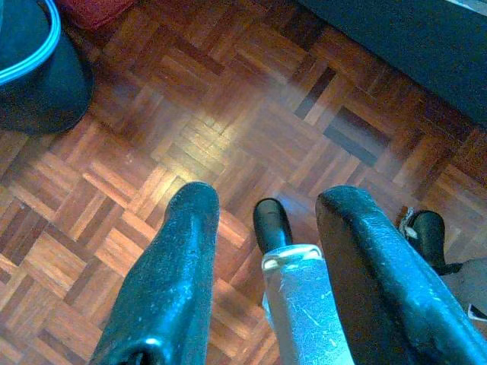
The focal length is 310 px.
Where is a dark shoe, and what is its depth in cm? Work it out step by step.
Pixel: (271, 223)
Opposite edges: (254, 229), (287, 219)
Apparent size = √((287 - 254)² + (229 - 219)²) = 34 px
Actual size ≈ 7.2 cm
Distance = focal length · actual size / apparent size = 310 · 7.2 / 34 = 65.6 cm
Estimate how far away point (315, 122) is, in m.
0.658
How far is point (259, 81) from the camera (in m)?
0.664
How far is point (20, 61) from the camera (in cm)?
41.7
